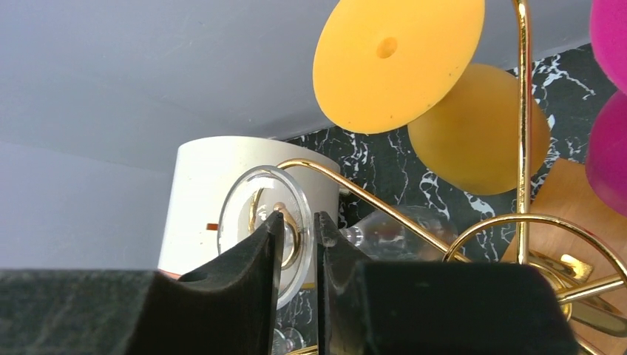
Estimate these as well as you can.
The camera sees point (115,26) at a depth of 37.3 cm.
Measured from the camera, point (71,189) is 75.5 cm away.
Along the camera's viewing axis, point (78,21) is 36.5 cm out.
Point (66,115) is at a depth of 58.7 cm.
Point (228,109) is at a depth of 57.2 cm.
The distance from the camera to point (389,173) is 50.0 cm.
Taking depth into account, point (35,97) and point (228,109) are 31.4 cm apart.
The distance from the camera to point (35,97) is 52.5 cm.
